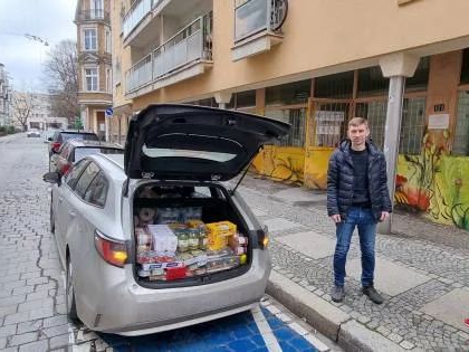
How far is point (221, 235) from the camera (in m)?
3.328
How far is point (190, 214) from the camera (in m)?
3.717
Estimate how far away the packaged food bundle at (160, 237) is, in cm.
302.7
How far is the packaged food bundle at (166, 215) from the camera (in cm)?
360.7
